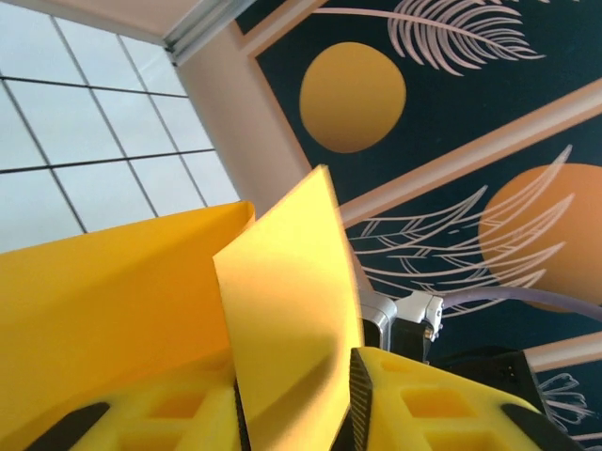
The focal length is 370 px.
When you look at this photo, can you tell me which of the two, the point at (x=316, y=33) or the point at (x=130, y=196), is positioned farther away from the camera that took it?
=> the point at (x=316, y=33)
How far away from the viewer does the point at (x=251, y=80) sit in centimetres?
=> 68.0 cm
How far away does the point at (x=423, y=203) sit from the point where this was shot in centimetres?
=> 62.5 cm
